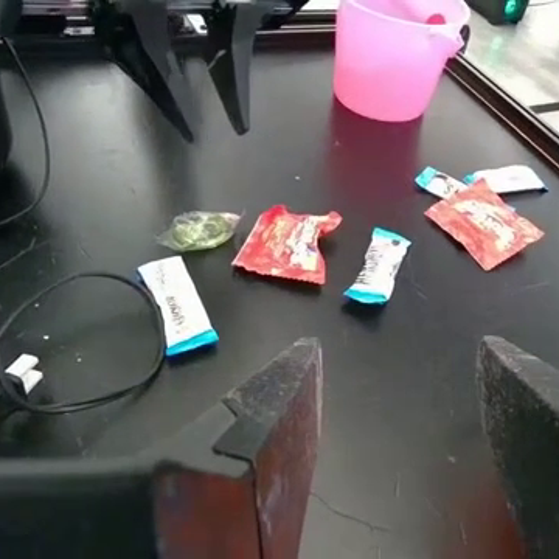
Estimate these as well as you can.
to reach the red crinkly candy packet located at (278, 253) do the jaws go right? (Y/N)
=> N
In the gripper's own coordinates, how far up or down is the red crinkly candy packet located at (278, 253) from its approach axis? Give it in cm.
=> It's 6.8 centimeters down.
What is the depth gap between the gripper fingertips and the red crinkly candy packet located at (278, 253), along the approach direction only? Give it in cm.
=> Roughly 27.8 centimeters ahead of the tips.
